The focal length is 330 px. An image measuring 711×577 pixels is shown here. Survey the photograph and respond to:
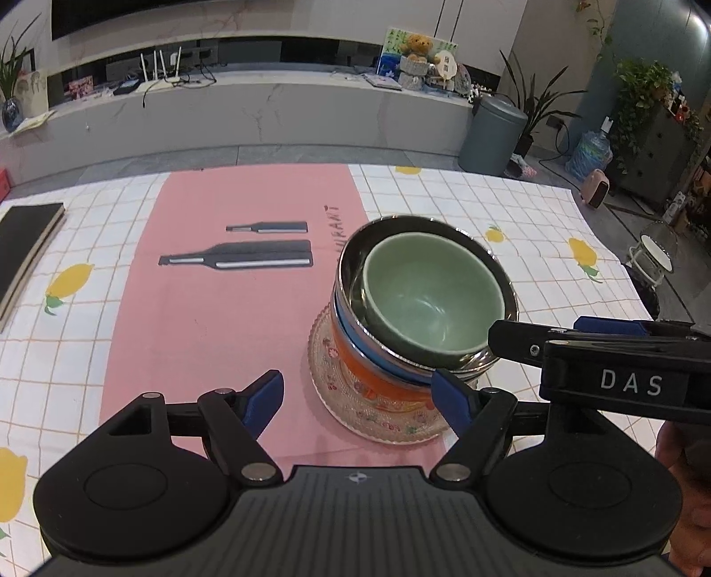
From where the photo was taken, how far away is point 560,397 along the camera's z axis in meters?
0.086

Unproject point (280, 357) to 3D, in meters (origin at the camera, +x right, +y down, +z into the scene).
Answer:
(-0.069, 0.054, 0.288)

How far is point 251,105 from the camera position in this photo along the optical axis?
45.80 inches

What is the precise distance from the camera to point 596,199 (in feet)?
5.236

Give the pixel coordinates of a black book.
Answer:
(27, 252)

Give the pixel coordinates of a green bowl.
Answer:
(427,297)

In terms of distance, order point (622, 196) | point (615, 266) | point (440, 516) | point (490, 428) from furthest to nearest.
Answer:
1. point (622, 196)
2. point (615, 266)
3. point (490, 428)
4. point (440, 516)

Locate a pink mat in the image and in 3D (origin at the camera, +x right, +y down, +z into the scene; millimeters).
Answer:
[231,319], at (-120, 22, 301)

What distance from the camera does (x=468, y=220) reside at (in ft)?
1.598

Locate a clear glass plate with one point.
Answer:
(378, 422)

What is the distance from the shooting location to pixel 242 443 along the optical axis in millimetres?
70

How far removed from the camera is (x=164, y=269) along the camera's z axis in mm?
323

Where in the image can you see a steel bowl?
[356, 261]

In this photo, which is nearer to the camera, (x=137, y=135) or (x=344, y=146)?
(x=137, y=135)

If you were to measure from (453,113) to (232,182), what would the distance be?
134.7 centimetres

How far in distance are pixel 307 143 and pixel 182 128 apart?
1.866 feet

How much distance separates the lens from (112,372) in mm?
239

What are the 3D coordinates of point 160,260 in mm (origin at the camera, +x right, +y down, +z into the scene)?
(-224, -41, 330)

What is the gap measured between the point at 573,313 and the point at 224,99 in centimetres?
138.4

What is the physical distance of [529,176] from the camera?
60.44 inches

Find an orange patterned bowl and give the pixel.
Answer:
(356, 369)

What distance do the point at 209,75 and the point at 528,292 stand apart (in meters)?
1.489

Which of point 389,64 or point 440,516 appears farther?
point 389,64
